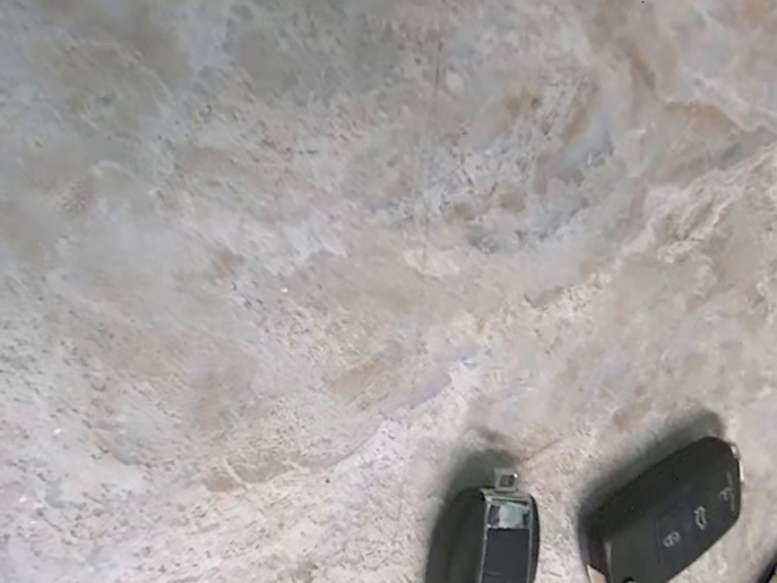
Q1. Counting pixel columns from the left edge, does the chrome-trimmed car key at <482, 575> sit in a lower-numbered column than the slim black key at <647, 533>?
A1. yes

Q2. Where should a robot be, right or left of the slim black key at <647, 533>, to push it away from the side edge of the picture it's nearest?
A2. right

